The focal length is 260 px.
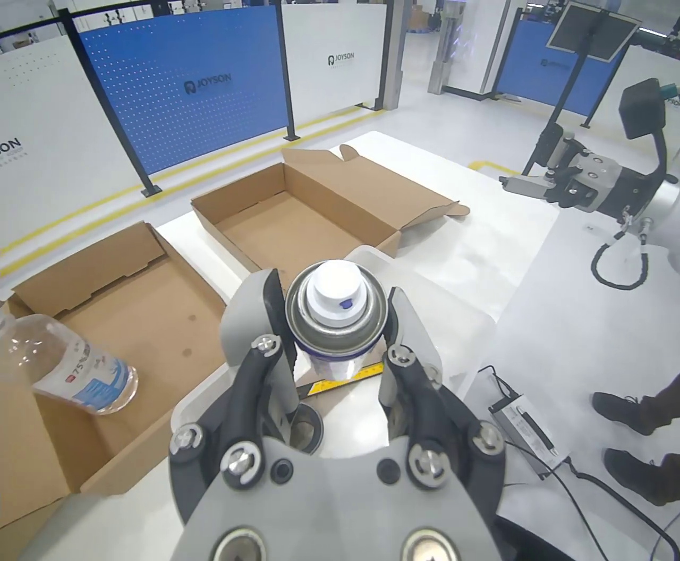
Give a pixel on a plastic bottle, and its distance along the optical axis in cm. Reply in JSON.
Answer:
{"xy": [78, 360], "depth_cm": 23.7}

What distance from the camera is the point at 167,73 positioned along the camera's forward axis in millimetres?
1634

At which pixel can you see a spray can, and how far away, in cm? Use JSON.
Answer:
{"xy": [334, 318], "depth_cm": 9.9}

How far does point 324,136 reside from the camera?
2576mm

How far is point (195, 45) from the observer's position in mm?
1649

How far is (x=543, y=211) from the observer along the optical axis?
585 millimetres

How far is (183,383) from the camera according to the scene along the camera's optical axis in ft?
1.060

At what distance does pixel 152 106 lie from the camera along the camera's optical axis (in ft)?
5.563

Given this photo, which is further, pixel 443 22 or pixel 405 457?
pixel 443 22

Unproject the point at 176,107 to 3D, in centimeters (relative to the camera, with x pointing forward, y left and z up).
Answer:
(179.8, 118.1, 136.9)

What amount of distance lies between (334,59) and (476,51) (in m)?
2.227

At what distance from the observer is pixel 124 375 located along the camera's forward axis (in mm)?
297

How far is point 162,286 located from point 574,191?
59.9 centimetres

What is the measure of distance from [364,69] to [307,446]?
142.11 inches

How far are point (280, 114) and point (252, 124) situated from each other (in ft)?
1.039

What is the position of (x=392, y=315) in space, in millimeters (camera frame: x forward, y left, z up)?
(116, -26, -11)

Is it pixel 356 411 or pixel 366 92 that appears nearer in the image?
pixel 356 411

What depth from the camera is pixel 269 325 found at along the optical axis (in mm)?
104

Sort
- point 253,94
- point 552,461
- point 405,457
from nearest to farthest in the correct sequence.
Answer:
1. point 405,457
2. point 552,461
3. point 253,94
